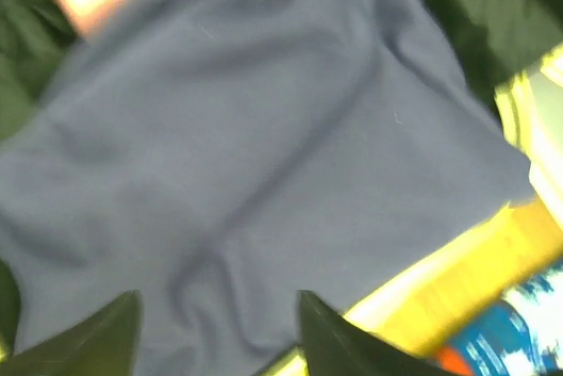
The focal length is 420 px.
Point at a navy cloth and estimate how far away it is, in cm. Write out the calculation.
Location: (244, 147)
Endpoints: (22, 310), (436, 24)
Size in pixels = sqrt((436 - 22)**2 + (310 - 24)**2) = 503 px
Physical size ~ 32.9 cm
Depth = focal length * physical size / size in pixels = 420 * 32.9 / 503 = 27.5 cm
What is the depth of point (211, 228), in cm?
25.4
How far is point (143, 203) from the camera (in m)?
0.25
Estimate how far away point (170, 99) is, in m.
0.24
